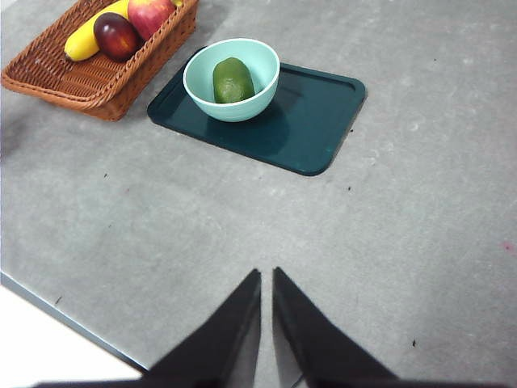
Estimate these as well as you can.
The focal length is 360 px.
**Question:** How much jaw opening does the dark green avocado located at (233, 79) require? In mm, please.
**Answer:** Approx. 48 millimeters.

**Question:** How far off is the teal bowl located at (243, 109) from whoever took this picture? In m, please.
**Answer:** Approx. 0.426 meters.

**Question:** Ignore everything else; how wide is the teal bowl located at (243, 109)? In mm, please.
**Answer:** Approx. 114 millimeters.

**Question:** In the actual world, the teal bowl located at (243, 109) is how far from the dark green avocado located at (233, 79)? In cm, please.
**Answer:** Approx. 4.3 centimeters.

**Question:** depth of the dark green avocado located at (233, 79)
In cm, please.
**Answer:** Approx. 44.0 centimeters.

